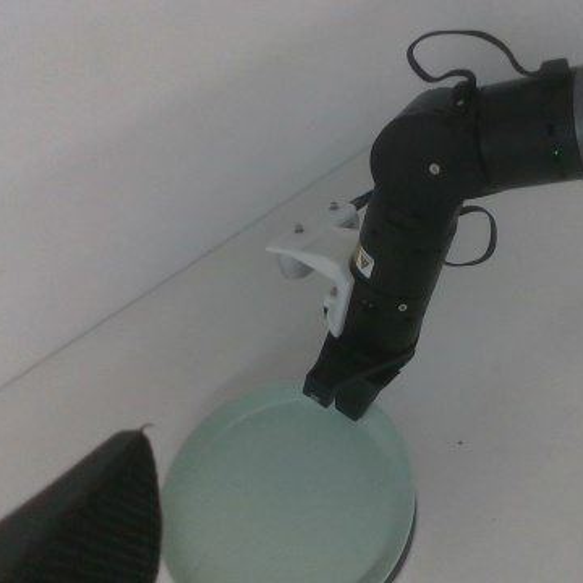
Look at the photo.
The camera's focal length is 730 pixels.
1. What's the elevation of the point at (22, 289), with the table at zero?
9.0 cm
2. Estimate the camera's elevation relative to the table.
51.0 cm
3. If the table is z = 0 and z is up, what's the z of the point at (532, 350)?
0.0 cm
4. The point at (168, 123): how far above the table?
16.7 cm
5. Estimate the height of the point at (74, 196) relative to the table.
14.7 cm
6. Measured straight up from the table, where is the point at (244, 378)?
0.0 cm
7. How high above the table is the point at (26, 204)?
16.3 cm
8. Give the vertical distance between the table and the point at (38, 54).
27.0 cm
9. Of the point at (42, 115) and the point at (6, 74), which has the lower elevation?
the point at (42, 115)
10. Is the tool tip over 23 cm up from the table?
yes
